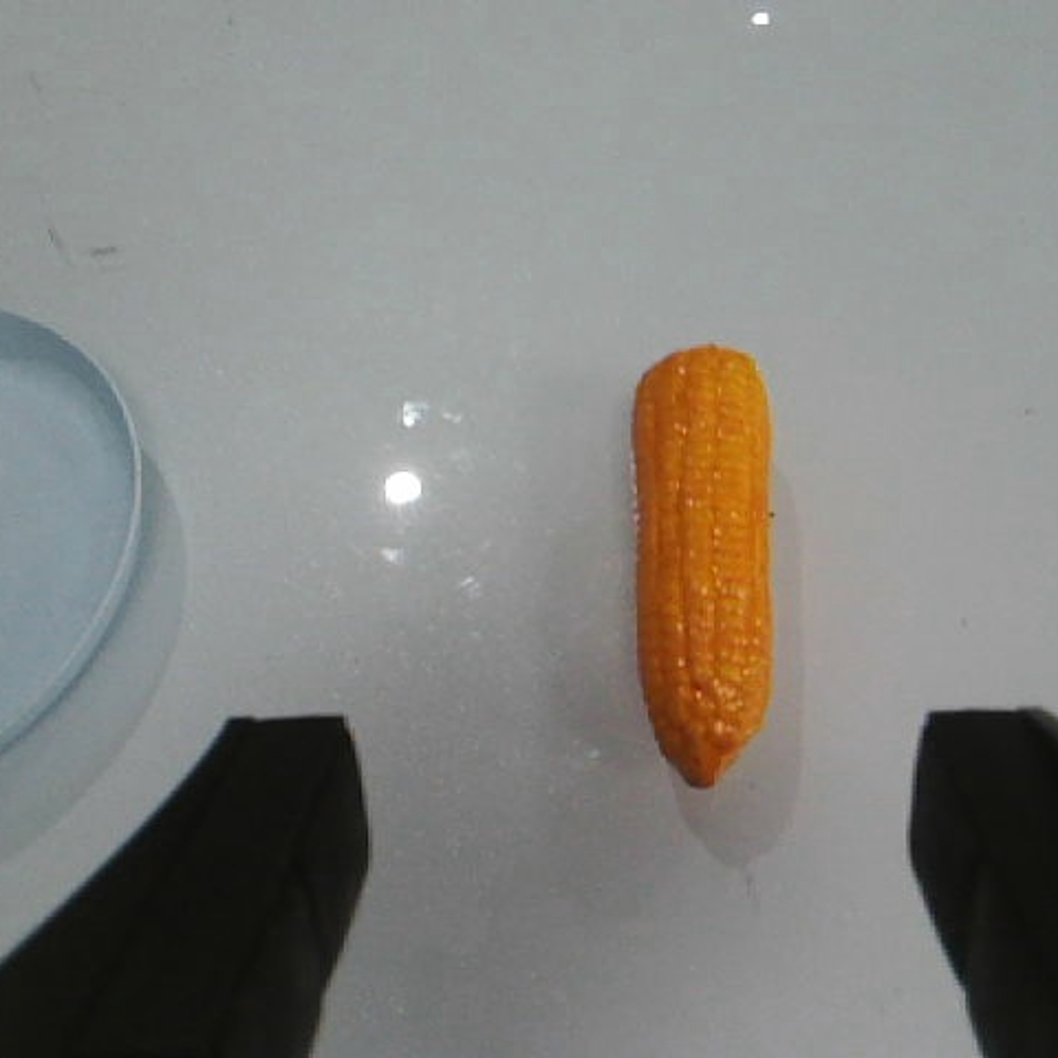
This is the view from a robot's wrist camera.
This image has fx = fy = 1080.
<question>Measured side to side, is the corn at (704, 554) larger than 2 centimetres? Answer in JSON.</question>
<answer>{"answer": true}</answer>
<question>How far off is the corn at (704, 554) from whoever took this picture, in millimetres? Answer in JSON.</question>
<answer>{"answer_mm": 312}</answer>
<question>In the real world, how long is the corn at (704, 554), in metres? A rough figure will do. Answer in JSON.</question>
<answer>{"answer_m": 0.14}</answer>
